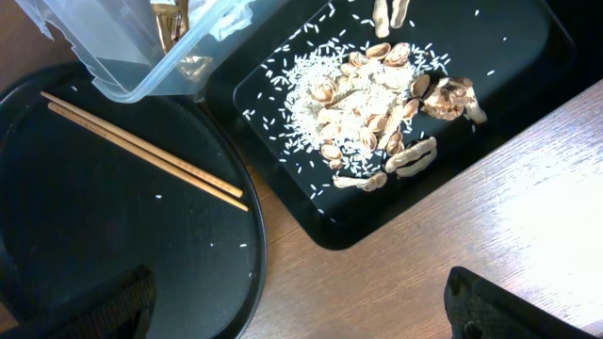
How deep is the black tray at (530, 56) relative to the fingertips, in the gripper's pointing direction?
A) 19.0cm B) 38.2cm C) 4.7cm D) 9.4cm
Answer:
A
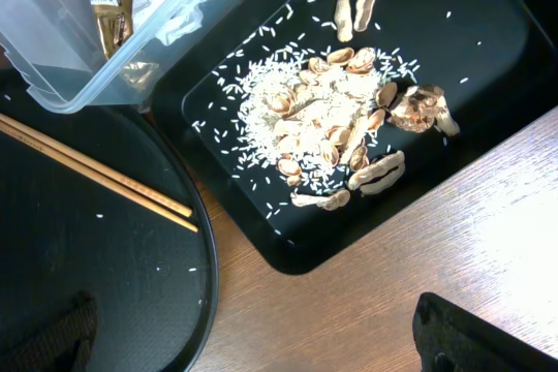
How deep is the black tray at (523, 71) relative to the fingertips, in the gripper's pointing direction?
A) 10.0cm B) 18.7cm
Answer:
B
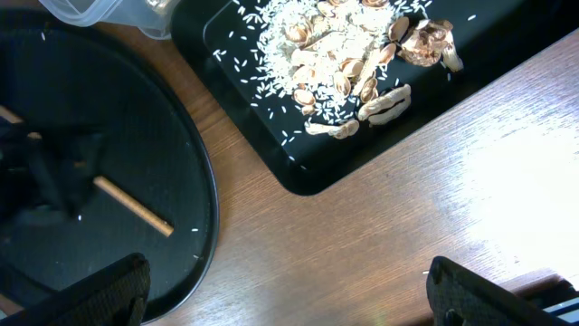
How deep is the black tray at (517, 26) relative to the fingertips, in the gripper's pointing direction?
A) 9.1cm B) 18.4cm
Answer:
B
